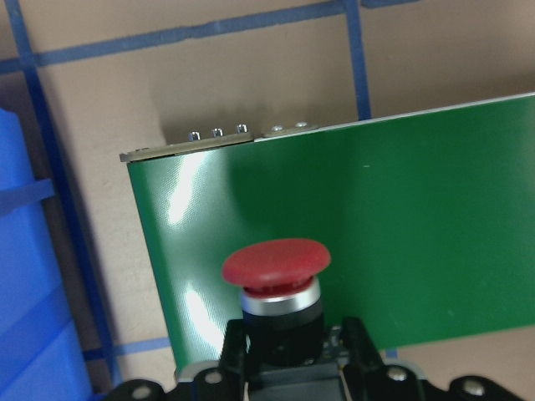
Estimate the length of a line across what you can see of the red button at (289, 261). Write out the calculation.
Real span ≈ 3.9 cm
Edge pixels: (224, 278), (329, 252)
Apparent span = √((329 - 224)² + (278 - 252)²) = 108 px
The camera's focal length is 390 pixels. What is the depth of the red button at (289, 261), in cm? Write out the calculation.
Distance = focal length × real span / apparent span = 390 × 3.9 / 108 = 14.1 cm
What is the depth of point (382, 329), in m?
0.258
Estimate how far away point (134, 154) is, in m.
0.229
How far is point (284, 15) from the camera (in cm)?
28.1
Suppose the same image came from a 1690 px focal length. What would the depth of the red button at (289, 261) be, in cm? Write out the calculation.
Distance = focal length × real span / apparent span = 1690 × 3.9 / 108 = 61.0 cm
